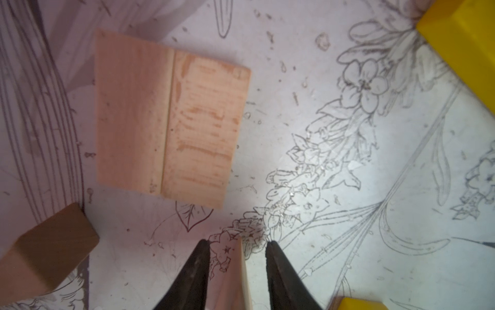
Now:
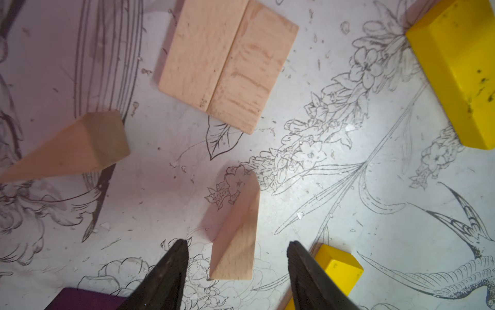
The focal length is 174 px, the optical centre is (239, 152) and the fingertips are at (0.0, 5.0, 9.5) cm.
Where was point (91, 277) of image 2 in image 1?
out of view
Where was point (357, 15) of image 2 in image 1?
[338, 20]
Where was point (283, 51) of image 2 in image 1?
[237, 105]
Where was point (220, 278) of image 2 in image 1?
out of view
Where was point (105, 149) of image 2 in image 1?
[57, 259]
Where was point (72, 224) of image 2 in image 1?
out of view
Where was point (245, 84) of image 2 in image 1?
[198, 156]
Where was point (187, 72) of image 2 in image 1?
[124, 159]
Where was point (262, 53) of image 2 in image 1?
[209, 115]
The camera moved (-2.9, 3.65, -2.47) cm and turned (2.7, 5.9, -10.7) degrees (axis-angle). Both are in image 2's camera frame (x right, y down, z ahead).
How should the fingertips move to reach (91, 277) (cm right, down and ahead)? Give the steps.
In image 1: out of view, so can't triangulate
Estimated depth ≈ 14.3 cm
Right of the camera ≈ -12.2 cm
Down from the camera ≈ 9.7 cm
Offset = (right, down, depth) - fingertips = (-12.2, 9.7, 14.3) - (0.0, 5.0, 9.5) = (-12.2, 4.7, 4.8) cm
Between the fingers? no
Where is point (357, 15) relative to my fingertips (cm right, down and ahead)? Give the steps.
In image 1: (338, 20)
Lens distortion: small
Corrected for the turn = (338, 20) rotated by (-2.7, -5.9, 10.7) degrees = (333, 56)
Shift in y = 56 - 15 = 41 px
Pixels from centre = 56 - 152 = -96 px
Depth = (focal length · move down - pixels from centre · move ahead) / shift = (174 · 3.65 - (-96) · (-2.47)) / 41 = (635.1 - 237.12) / 41 = 397.98 / 41 = 9.7 cm
Right of the camera ≈ 6.6 cm
Down from the camera ≈ -7.2 cm
Offset = (right, down, depth) - fingertips = (6.6, -7.2, 9.7) - (0.0, 5.0, 9.5) = (6.6, -12.2, 0.2) cm
Between the fingers? no
